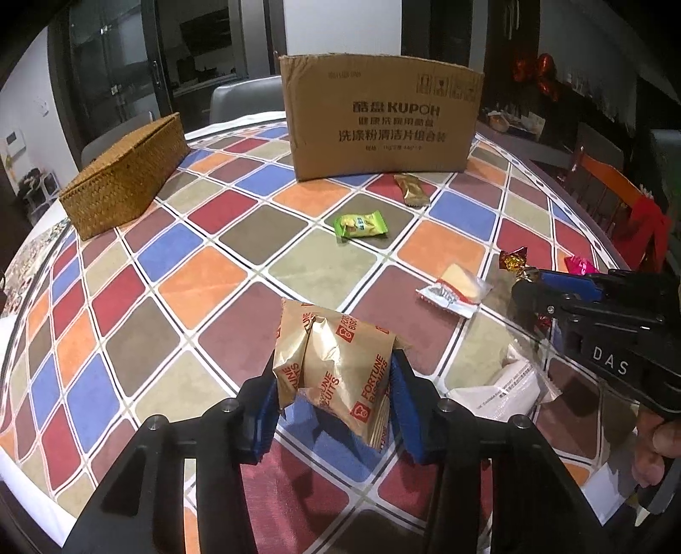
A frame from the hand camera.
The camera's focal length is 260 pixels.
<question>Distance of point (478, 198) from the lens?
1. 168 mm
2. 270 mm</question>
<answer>2</answer>
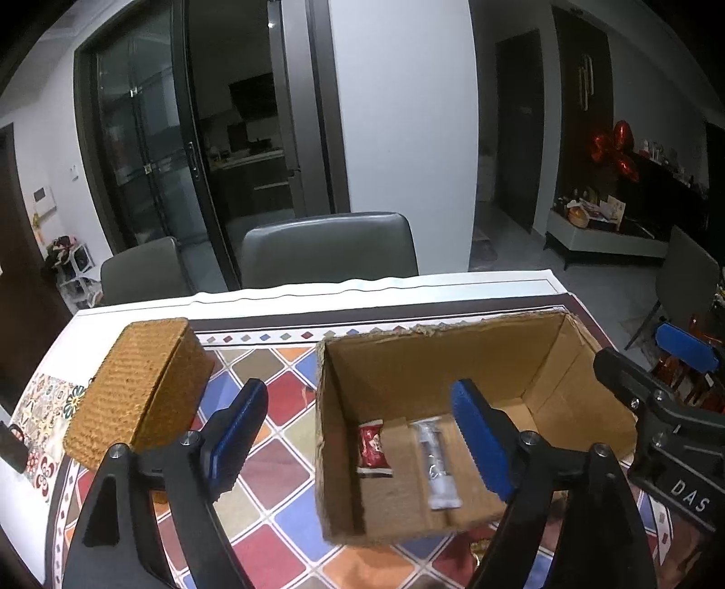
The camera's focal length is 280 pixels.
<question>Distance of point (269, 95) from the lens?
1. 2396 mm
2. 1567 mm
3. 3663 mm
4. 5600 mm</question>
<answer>1</answer>
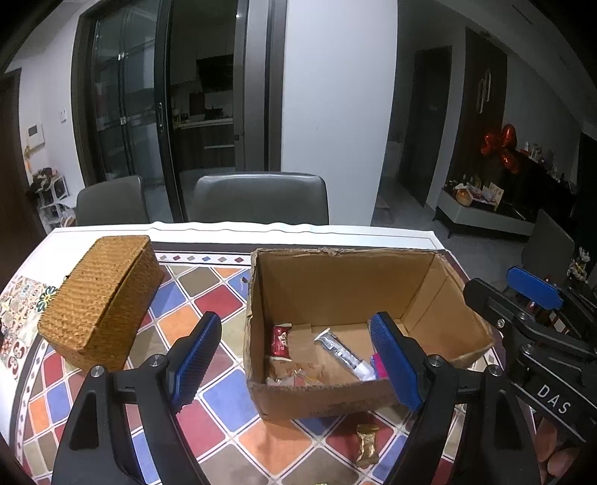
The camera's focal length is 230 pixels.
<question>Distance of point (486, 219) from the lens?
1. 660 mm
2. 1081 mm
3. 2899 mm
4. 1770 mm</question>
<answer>4</answer>
